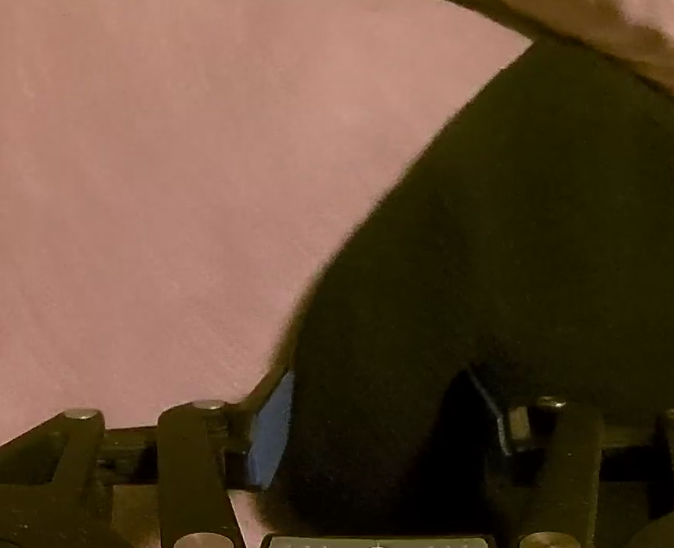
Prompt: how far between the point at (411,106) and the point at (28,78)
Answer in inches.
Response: approximately 7.4 in

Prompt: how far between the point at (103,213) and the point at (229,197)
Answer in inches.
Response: approximately 1.9 in

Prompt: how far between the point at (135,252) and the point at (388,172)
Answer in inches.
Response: approximately 4.5 in

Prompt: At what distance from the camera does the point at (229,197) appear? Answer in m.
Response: approximately 0.220 m

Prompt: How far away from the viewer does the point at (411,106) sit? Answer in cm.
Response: approximately 28.8 cm

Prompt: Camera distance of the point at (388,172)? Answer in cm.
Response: approximately 25.2 cm

